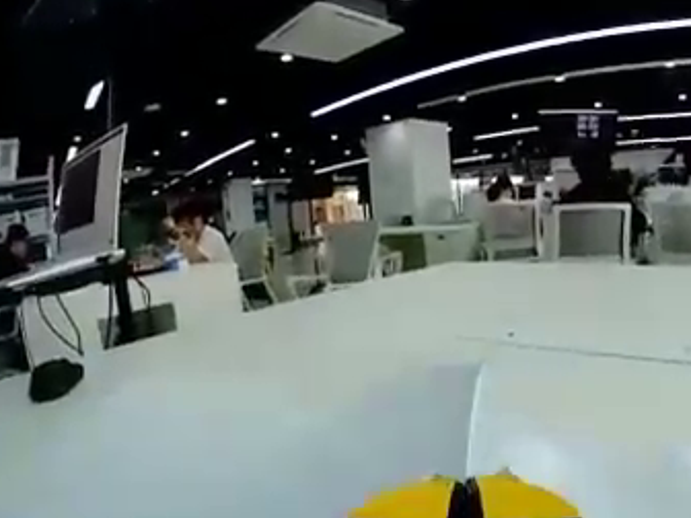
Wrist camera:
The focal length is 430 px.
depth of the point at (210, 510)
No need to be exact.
22 cm

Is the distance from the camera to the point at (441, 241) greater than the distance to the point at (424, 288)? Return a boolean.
True

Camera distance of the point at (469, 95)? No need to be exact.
546 cm

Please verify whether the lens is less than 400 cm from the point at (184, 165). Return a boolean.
False

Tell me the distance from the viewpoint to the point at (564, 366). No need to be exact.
35 cm

